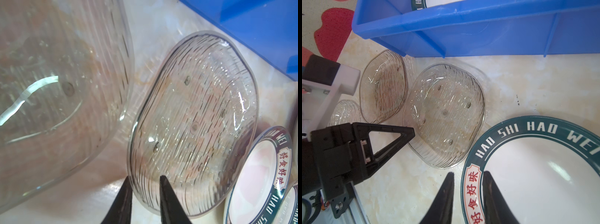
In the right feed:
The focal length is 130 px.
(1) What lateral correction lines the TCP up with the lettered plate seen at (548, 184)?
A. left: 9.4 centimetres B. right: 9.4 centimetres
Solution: B
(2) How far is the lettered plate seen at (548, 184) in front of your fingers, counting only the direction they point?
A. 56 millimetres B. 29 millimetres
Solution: B
